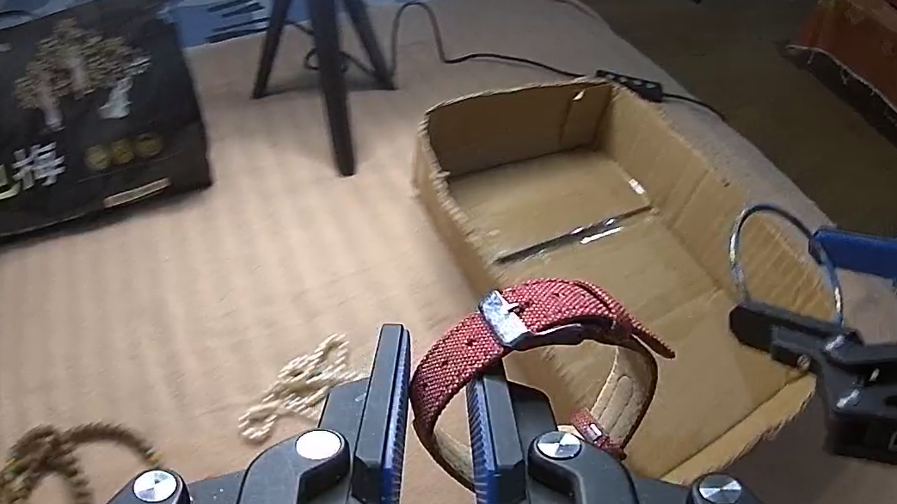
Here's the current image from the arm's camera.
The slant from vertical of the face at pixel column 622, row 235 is 86°.
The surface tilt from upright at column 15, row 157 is 18°.
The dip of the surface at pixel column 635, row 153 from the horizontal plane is 82°.
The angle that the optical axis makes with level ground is 49°.
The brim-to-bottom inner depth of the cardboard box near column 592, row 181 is 5.8 centimeters.
